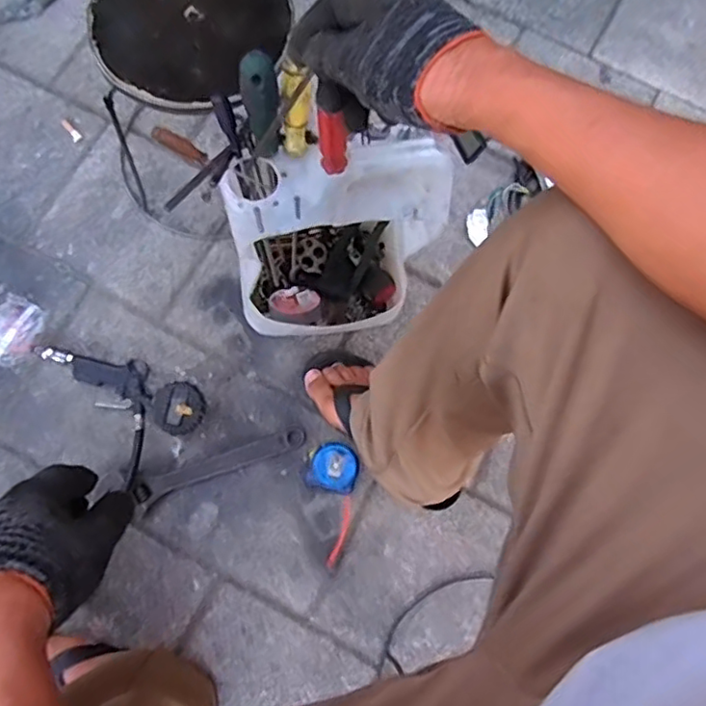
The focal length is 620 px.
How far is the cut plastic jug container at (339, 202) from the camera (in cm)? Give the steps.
Edges: (218, 190), (452, 190)
Physical span ≈ 28.6 cm
Apparent span = 452 - 218 = 234 px
Depth = focal length * physical span / apparent span = 620 * 28.6 / 234 = 75.8 cm
